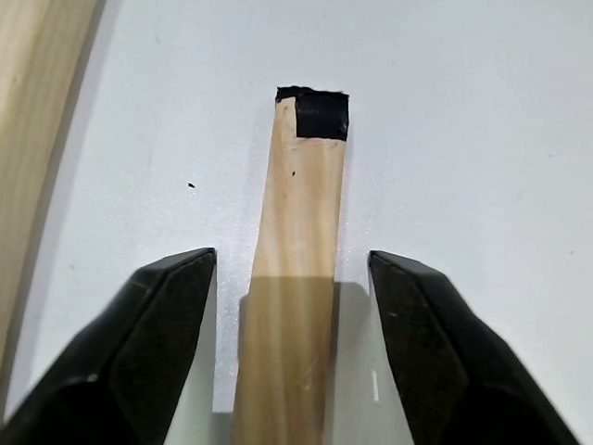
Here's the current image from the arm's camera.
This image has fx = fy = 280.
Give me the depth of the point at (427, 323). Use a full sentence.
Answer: The range from the camera to the point at (427, 323) is 0.064 m.
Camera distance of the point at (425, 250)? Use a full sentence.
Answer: From the viewpoint of this photo, the point at (425, 250) is 0.113 m away.
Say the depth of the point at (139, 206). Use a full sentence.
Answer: The point at (139, 206) appears at a camera distance of 0.109 m.
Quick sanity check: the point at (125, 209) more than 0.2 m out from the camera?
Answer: No.
